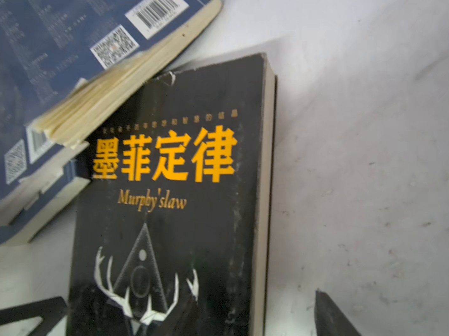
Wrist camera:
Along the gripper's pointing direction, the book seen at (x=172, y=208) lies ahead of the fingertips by 4 cm.
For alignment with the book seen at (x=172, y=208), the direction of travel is left.
